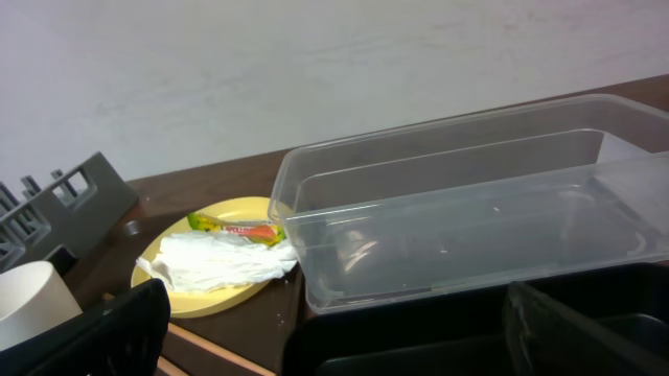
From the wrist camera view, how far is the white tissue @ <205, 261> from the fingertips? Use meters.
roughly 0.308 meters
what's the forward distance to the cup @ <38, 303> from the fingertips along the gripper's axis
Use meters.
roughly 0.128 meters
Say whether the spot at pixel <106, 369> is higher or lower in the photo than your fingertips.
lower
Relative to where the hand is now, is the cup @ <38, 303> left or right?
left
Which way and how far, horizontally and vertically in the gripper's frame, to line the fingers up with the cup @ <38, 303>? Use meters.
left by 0.231 meters and down by 0.122 meters
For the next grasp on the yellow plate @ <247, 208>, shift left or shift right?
left
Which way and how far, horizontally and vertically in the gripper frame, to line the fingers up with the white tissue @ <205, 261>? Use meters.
left by 0.138 meters and down by 0.156 meters
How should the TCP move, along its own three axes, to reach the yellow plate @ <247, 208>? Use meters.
left by 0.115 meters, down by 0.143 meters and forward by 0.327 meters
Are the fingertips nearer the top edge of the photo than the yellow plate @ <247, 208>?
no
